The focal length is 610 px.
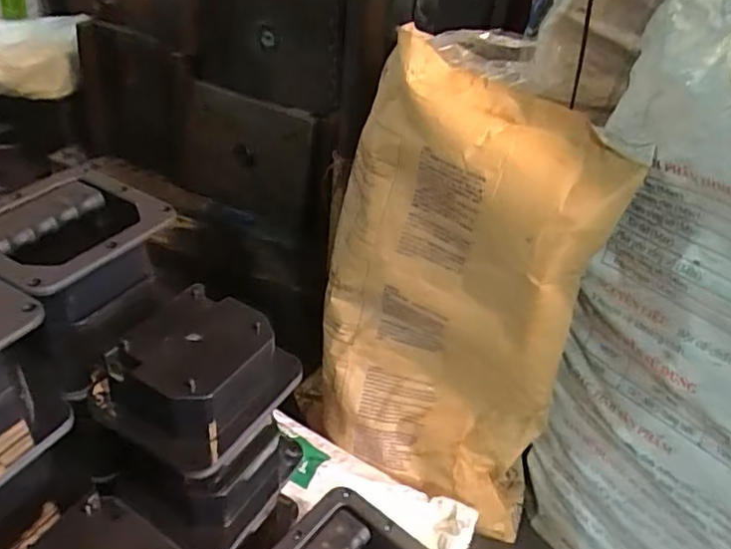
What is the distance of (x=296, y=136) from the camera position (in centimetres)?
128.8

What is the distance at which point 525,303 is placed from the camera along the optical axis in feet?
2.320

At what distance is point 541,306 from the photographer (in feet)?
2.298

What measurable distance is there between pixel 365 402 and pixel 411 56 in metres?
0.474

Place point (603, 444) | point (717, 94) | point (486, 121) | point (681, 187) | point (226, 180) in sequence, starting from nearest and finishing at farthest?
point (717, 94) < point (681, 187) < point (486, 121) < point (603, 444) < point (226, 180)

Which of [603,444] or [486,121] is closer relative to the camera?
[486,121]

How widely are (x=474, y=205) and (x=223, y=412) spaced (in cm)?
35.9

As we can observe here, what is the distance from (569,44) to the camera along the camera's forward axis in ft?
2.673

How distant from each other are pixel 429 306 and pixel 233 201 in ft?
2.470

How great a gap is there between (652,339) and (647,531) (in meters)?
0.252

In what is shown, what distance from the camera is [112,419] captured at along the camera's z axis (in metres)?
0.495

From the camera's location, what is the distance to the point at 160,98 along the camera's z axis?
138.7cm

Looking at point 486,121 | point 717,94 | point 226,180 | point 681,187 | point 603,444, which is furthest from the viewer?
point 226,180

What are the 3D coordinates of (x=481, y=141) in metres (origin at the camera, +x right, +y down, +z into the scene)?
(0.128, -0.146, 0.677)

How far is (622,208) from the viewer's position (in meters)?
0.653

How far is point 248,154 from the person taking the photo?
1.350 metres

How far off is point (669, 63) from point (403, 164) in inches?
11.64

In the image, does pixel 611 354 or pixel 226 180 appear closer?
pixel 611 354

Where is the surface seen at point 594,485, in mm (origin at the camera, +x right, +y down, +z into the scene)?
(300, 278, 813)

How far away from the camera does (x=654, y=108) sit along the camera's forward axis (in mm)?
608

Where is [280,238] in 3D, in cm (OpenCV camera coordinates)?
(-18.5, -7.8, 132.9)

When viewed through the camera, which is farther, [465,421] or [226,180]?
[226,180]

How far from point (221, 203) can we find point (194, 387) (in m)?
0.968
